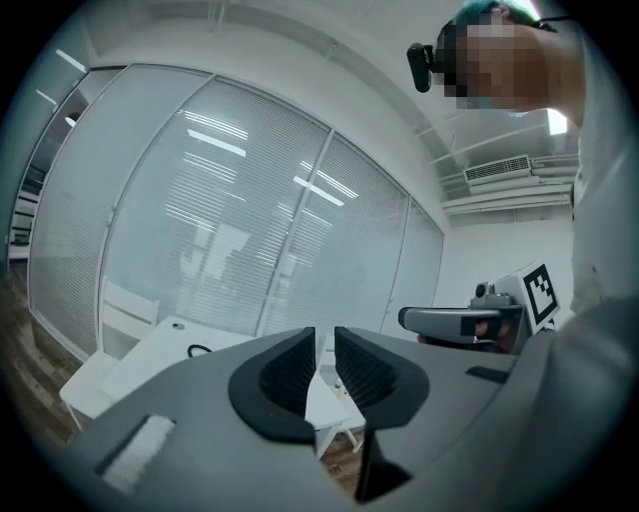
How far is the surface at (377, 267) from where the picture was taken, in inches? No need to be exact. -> It's 49 in away.
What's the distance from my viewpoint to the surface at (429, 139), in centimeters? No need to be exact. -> Around 157 cm.
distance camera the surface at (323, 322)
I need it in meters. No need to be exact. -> Roughly 1.02 m from the viewpoint.
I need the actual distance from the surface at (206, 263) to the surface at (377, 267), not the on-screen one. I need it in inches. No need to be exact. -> Somewhere around 49 in.
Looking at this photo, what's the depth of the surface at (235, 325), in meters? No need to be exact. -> The camera is 0.78 m from the surface at (235, 325).
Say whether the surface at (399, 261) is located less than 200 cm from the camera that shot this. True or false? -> True
